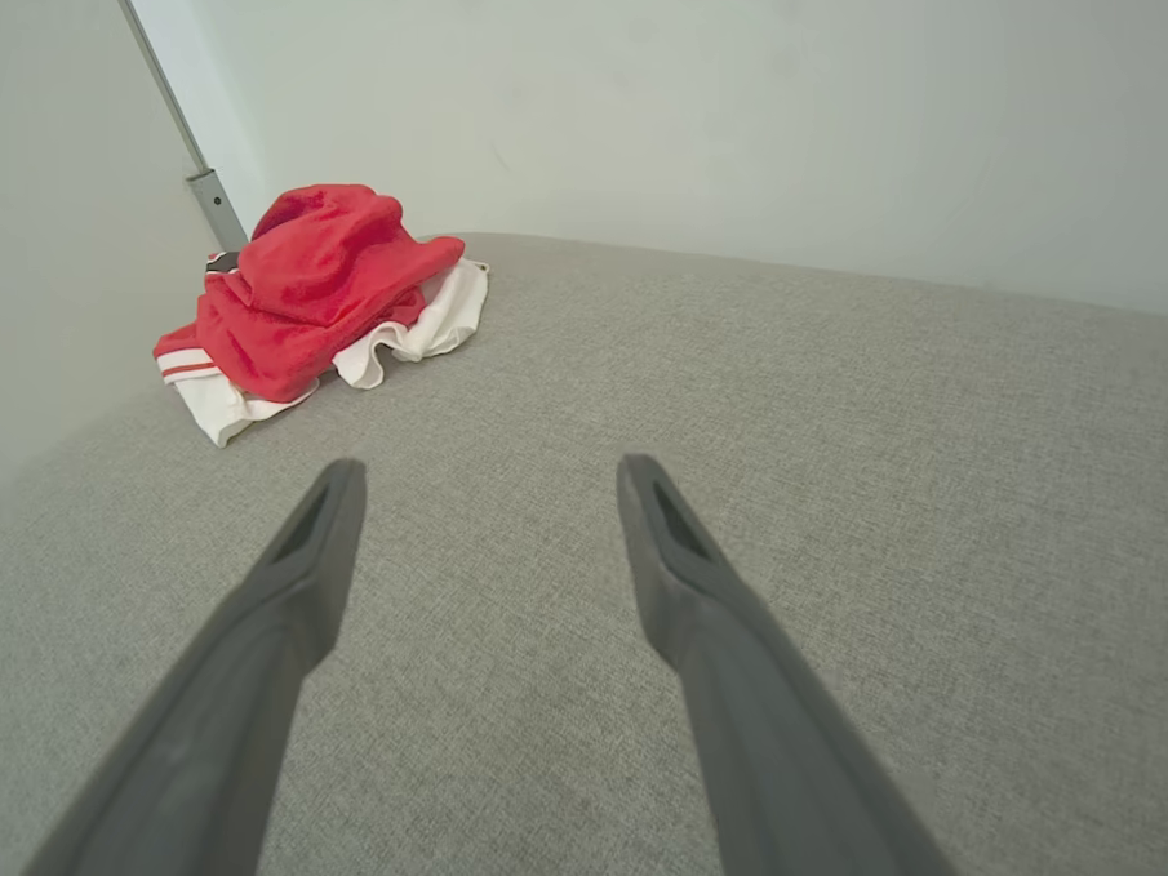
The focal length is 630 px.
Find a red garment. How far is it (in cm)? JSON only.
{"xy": [332, 271], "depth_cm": 37.5}
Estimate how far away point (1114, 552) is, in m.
0.172
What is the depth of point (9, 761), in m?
0.243
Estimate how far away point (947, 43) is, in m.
0.384
